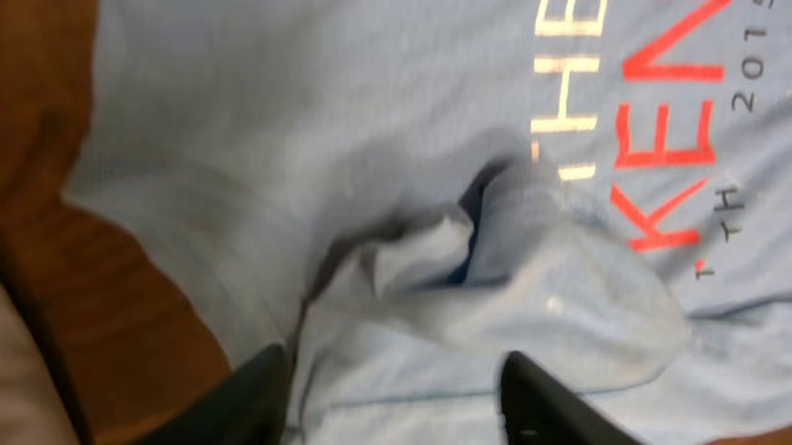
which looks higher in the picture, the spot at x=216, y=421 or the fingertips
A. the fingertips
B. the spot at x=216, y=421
A

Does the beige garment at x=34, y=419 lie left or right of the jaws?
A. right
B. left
B

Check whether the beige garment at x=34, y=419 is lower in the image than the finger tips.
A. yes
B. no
A

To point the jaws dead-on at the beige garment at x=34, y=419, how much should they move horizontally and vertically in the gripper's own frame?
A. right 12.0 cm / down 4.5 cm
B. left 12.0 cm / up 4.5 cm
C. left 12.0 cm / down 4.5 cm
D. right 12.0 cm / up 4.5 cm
C

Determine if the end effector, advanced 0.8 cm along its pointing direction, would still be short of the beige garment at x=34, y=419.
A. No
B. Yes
B

